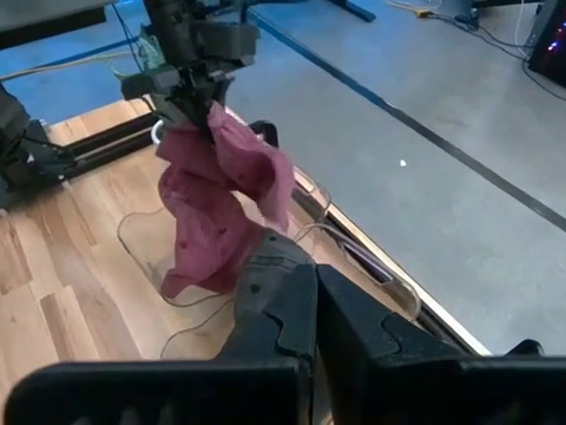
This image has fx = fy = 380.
[INFO] the point at (188,28) z-depth: 0.40 m
[INFO] camera-to-point at (225,36) distance: 0.40 m
[INFO] range to the point at (336,145): 2.04 m
[INFO] the point at (534,113) z-depth: 2.19 m
[INFO] the point at (172,346) depth value: 0.49 m
[INFO] estimated depth of the point at (314,67): 2.59 m
[INFO] the point at (491,95) depth from viewpoint: 2.32 m
